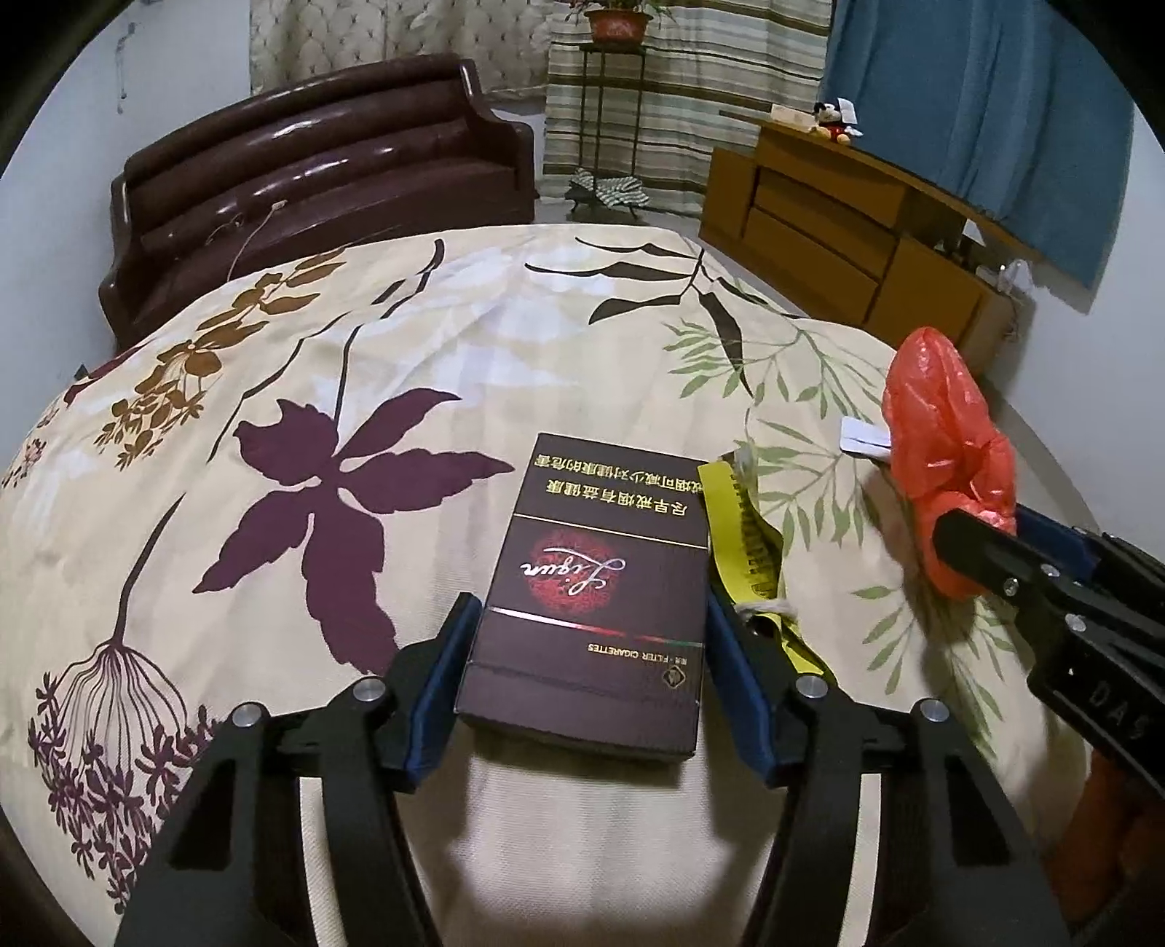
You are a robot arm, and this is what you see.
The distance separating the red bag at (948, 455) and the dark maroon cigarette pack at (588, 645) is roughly 0.13 meters.
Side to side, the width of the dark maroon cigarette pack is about 0.05 meters.
